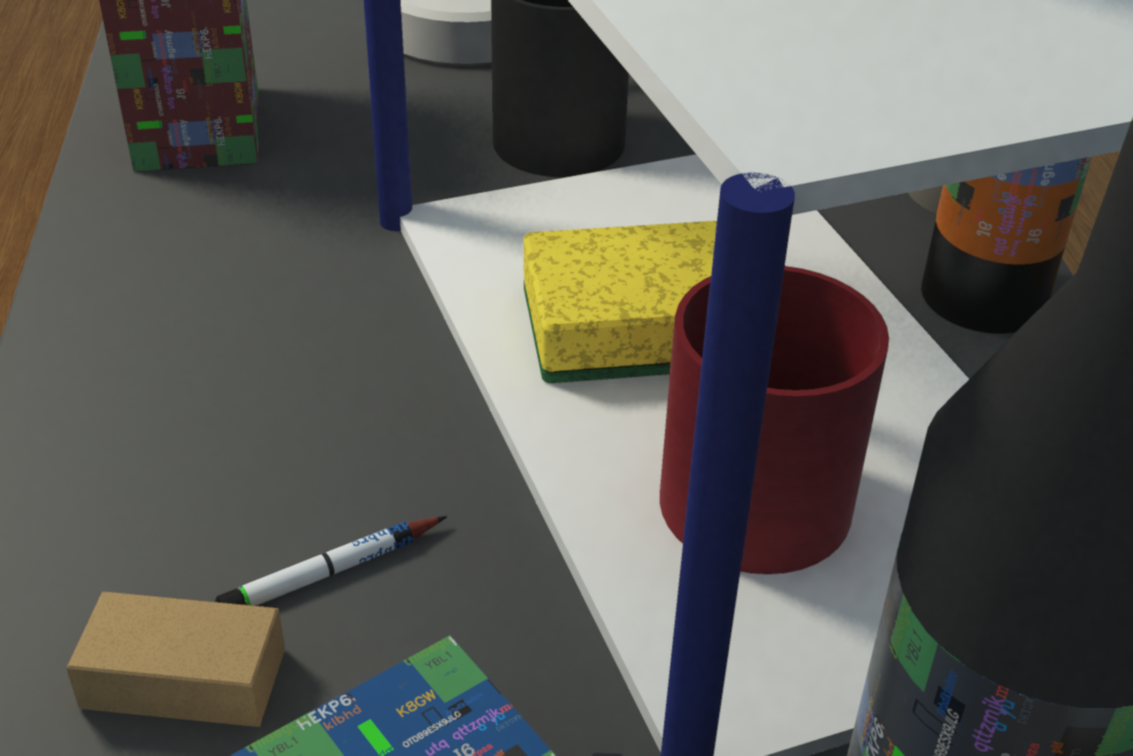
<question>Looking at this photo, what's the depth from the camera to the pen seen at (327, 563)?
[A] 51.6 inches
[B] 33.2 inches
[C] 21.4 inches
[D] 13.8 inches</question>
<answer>[C]</answer>
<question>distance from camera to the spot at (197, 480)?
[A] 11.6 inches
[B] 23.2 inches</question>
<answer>[B]</answer>
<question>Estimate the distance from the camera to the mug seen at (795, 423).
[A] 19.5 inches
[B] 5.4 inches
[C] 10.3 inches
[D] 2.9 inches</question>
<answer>[A]</answer>
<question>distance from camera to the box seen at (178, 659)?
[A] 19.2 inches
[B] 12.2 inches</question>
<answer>[A]</answer>
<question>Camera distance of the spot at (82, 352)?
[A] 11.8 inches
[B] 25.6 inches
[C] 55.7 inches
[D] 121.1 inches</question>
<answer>[B]</answer>
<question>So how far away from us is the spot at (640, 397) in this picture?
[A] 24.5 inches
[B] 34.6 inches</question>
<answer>[A]</answer>
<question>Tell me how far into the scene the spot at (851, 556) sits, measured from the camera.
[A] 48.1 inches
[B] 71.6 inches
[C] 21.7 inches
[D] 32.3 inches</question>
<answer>[C]</answer>
